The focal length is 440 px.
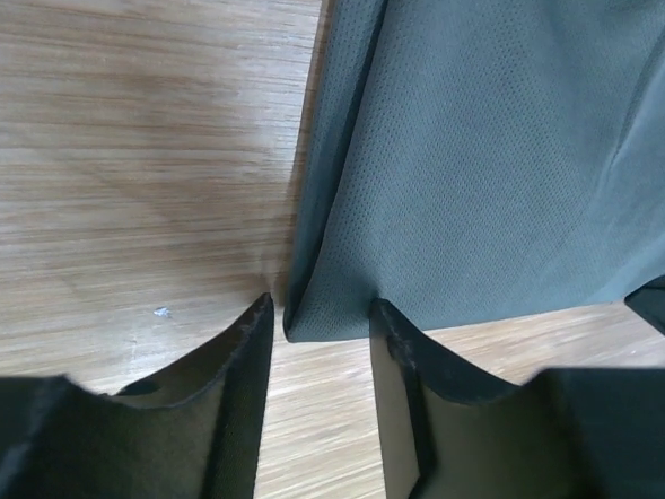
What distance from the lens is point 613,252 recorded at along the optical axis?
21.8 cm

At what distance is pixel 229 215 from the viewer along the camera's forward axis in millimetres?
128

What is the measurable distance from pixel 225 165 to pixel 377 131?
44 millimetres

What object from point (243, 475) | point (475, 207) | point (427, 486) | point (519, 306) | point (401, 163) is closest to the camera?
point (427, 486)

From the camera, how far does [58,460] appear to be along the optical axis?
34 millimetres

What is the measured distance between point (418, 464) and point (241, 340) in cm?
4.7

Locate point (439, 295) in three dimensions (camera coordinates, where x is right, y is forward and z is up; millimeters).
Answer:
(43, 179, -18)

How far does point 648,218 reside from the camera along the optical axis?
21.5cm

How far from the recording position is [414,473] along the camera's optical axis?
73 millimetres

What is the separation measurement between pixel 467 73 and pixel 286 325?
10.0 centimetres

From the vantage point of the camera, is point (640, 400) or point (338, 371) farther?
point (338, 371)

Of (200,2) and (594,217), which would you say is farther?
(594,217)

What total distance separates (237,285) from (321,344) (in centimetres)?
5.0

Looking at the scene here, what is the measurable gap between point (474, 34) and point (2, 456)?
135 millimetres

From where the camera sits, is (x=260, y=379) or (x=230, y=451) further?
(x=260, y=379)

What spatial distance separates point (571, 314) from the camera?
10.21 inches

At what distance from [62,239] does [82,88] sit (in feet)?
0.127

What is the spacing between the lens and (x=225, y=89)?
0.357 feet

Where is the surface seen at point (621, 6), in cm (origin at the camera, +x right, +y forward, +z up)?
(9.3, 14.1, 7.8)

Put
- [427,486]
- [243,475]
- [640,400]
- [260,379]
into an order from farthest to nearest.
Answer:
[260,379]
[243,475]
[427,486]
[640,400]

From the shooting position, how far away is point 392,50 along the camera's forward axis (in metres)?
0.116

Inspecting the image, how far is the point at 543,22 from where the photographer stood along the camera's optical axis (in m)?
0.130

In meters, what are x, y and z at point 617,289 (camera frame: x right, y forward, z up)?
(0.158, 0.243, -0.022)
